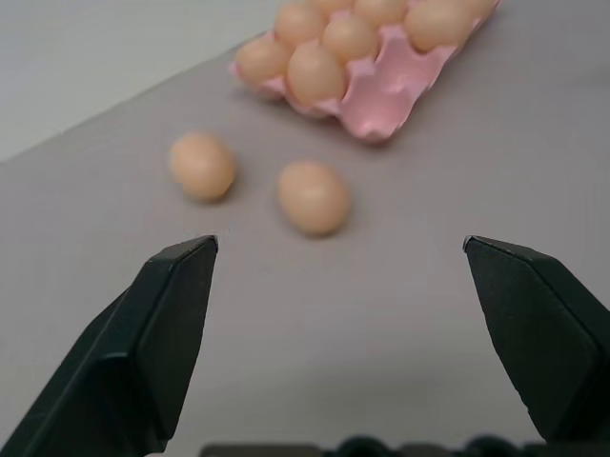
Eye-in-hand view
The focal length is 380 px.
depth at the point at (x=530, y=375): 75 mm
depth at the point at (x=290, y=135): 272 mm
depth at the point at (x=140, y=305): 65 mm
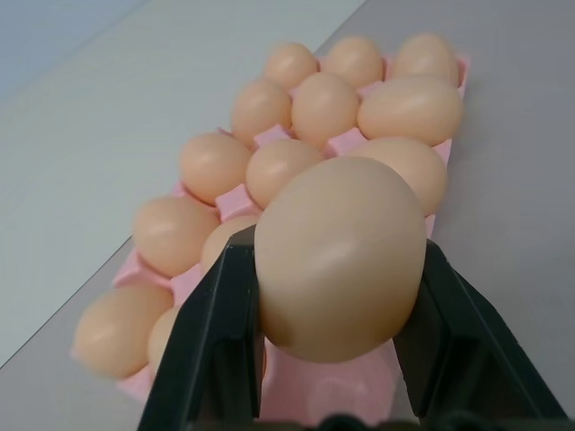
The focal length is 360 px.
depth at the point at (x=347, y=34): 320 mm
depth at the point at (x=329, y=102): 192 mm
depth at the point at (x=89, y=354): 144 mm
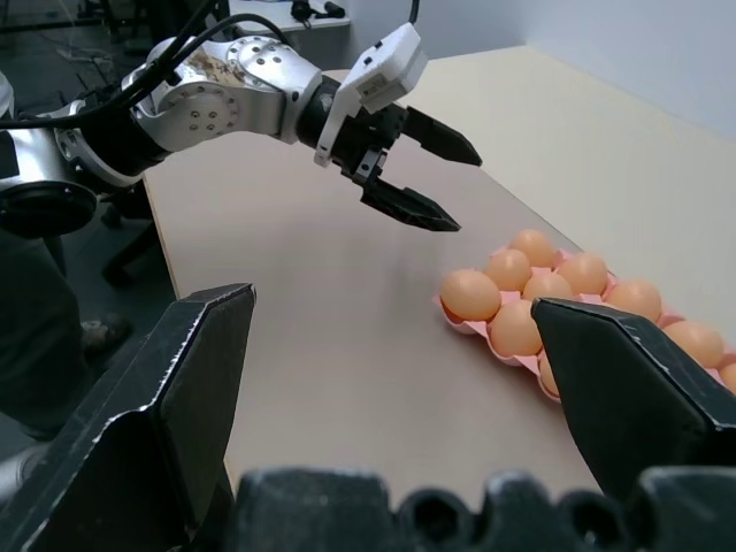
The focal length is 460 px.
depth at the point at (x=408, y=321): 384 mm
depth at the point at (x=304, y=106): 318 mm
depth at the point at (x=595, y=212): 510 mm
